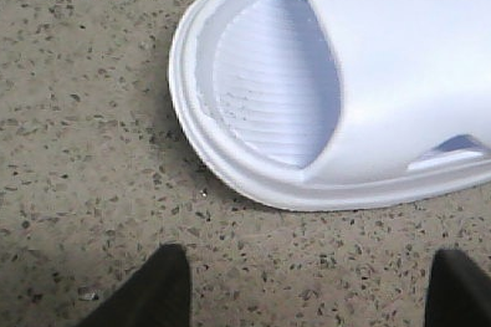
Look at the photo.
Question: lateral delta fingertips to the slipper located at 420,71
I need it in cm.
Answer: right by 3.6 cm

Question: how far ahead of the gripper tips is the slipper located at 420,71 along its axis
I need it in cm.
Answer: 9.3 cm

